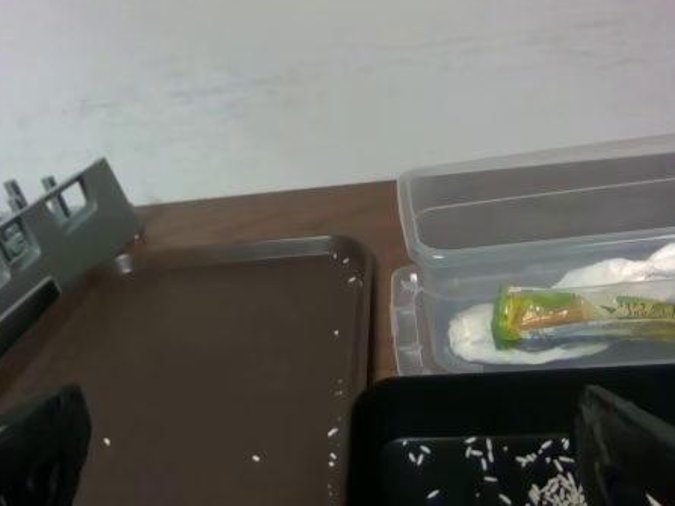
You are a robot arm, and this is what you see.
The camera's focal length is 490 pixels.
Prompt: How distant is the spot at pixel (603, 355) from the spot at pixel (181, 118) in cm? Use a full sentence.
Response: The spot at pixel (603, 355) lies at a distance from the spot at pixel (181, 118) of about 52.5 cm.

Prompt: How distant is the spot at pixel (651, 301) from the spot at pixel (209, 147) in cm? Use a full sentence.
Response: The spot at pixel (651, 301) lies at a distance from the spot at pixel (209, 147) of about 50.6 cm.

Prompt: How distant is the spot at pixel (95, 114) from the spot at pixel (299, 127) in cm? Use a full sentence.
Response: The spot at pixel (95, 114) lies at a distance from the spot at pixel (299, 127) of about 26.6 cm.

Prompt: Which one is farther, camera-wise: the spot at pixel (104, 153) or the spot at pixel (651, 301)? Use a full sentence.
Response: In this photo, of the spot at pixel (104, 153) and the spot at pixel (651, 301), the more distant one is the spot at pixel (104, 153).

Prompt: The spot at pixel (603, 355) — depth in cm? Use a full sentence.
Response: In camera coordinates, the spot at pixel (603, 355) has a depth of 30.1 cm.

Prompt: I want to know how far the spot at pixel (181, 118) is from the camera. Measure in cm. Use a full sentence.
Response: From the look of it, the spot at pixel (181, 118) is 60.8 cm from the camera.

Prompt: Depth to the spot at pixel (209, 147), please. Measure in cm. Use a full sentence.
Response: The range from the camera to the spot at pixel (209, 147) is 62.4 cm.

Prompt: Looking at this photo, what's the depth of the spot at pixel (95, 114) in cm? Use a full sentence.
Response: The spot at pixel (95, 114) is at a depth of 61.6 cm.

